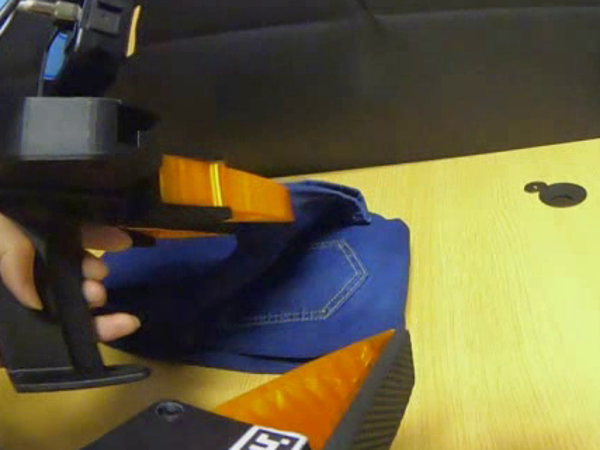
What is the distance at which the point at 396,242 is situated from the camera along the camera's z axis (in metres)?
0.421

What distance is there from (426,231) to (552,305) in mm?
174

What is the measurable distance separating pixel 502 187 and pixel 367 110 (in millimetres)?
198

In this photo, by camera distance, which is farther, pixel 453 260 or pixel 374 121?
pixel 374 121

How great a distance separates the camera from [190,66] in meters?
0.535

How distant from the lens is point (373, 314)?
0.349 meters

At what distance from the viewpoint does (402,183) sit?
55.5 centimetres

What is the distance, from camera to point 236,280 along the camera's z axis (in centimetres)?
40.4

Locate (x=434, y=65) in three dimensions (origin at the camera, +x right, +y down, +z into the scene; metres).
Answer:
(0.149, -0.210, 0.474)

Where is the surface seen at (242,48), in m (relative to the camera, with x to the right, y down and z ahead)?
(-0.084, -0.226, 0.506)

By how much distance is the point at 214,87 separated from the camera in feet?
1.814

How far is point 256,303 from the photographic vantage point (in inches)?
15.17

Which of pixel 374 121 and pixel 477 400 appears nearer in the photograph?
pixel 477 400

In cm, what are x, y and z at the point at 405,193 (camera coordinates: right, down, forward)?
(12.8, -4.3, 53.4)

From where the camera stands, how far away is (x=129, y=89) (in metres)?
0.576

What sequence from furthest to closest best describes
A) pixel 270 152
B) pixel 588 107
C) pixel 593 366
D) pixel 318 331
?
1. pixel 270 152
2. pixel 588 107
3. pixel 318 331
4. pixel 593 366

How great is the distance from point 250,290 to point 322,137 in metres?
0.277

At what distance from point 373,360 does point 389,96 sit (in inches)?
17.62

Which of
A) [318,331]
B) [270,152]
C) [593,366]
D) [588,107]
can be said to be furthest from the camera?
[270,152]

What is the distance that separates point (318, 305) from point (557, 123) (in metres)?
0.404

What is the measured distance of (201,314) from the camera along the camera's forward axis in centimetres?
39.0

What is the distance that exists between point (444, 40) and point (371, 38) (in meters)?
0.085

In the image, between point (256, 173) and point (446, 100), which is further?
point (256, 173)
